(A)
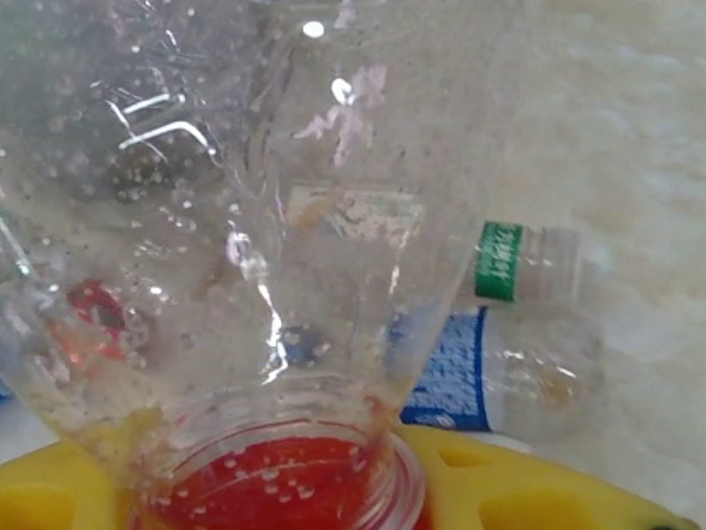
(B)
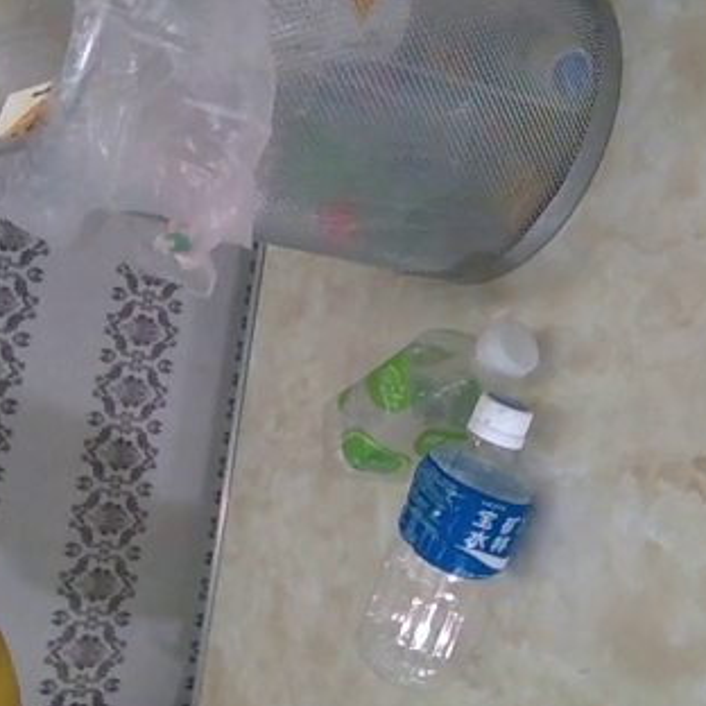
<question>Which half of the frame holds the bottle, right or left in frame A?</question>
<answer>right</answer>
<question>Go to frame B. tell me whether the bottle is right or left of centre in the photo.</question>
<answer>right</answer>
